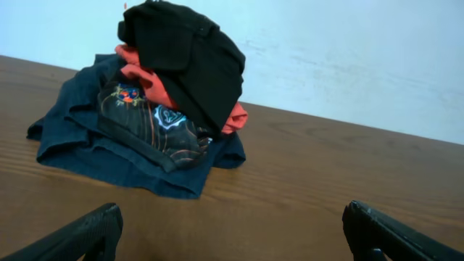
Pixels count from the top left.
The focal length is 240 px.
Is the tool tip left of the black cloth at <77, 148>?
No
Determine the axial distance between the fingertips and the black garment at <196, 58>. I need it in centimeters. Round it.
25 cm
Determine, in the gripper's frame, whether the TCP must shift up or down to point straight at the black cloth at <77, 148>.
Down
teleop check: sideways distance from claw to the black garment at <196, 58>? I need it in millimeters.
50 mm to the left
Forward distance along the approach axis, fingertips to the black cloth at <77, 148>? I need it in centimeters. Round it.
19 cm
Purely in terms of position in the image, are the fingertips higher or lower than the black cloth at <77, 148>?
Lower
